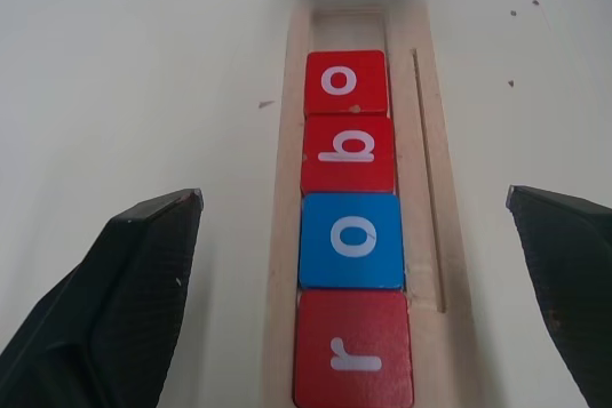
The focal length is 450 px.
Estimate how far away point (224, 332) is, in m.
0.12
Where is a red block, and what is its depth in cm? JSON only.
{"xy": [351, 341], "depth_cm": 11.0}
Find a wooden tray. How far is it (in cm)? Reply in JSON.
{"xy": [395, 30], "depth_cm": 17.3}
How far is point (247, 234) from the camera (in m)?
0.14
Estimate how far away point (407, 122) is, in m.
0.15
